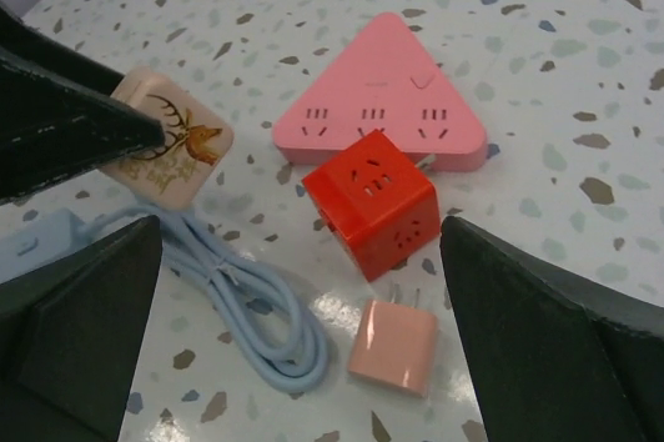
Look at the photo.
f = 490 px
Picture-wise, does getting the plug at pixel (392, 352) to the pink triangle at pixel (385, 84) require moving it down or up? up
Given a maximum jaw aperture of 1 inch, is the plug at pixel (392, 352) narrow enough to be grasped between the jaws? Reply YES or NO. NO.
